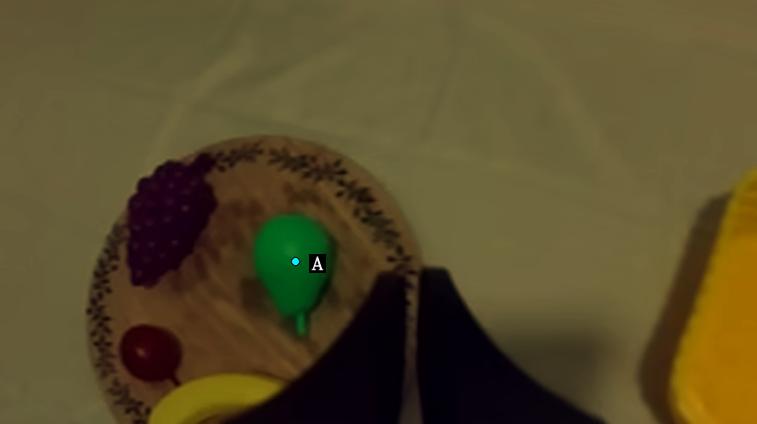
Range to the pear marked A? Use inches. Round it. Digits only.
17

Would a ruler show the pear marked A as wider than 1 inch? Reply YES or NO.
YES

